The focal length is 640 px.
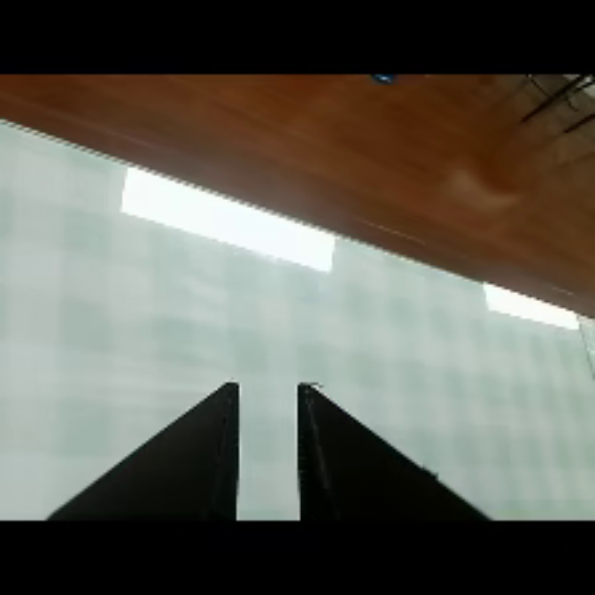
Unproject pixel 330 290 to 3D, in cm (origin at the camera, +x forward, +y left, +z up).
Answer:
(67.9, -5.7, 1.8)

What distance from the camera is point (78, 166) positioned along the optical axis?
0.531 meters

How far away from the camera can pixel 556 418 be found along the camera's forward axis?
2.903ft

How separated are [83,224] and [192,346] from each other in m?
0.133

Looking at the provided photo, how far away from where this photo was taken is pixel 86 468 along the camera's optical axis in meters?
0.445

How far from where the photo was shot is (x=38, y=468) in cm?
42.5

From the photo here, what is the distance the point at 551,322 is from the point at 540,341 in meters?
0.060

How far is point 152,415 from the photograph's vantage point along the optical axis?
492mm

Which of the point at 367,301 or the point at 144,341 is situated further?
the point at 367,301

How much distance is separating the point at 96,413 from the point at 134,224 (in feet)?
0.555

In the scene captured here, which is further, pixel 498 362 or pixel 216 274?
pixel 498 362

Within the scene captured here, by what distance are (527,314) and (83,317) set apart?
68.7cm

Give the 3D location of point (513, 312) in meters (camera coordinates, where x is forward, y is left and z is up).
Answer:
(0.916, -0.340, -0.006)

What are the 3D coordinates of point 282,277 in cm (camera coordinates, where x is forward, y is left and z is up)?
(64.0, -0.6, 3.0)

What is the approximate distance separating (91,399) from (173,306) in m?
0.113

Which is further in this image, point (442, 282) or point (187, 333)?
point (442, 282)

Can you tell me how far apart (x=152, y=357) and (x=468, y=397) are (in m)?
0.425

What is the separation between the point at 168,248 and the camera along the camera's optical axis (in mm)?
561

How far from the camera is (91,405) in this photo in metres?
0.463

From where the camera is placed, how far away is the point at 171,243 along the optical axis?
22.22 inches

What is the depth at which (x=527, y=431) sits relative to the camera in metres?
0.824
